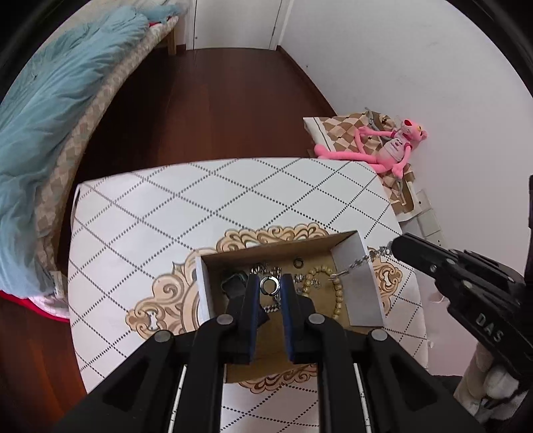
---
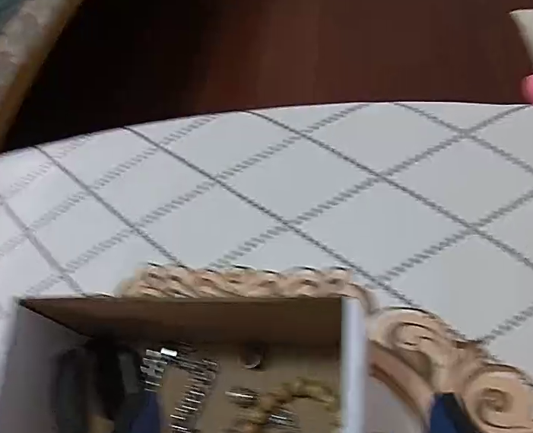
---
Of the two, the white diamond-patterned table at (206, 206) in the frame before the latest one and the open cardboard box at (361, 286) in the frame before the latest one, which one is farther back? It's the white diamond-patterned table.
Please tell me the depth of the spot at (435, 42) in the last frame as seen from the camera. Depth: 95.1 cm.
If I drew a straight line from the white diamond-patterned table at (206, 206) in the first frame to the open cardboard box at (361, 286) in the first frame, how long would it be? 22.7 cm
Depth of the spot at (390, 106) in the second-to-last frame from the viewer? It's 67.1 cm away.
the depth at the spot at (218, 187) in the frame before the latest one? Roughly 28.9 cm.
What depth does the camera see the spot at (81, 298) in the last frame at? The camera is 21.0 cm from the spot at (81, 298) in the last frame.
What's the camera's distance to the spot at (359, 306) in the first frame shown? That's 22.6 cm.
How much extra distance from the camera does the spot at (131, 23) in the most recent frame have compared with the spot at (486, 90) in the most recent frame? Estimated 44.5 cm.
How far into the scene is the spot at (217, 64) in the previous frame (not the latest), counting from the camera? 126.6 cm.
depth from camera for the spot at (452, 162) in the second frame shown Looks like 27.2 cm.
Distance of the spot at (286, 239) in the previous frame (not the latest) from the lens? About 27.8 cm.
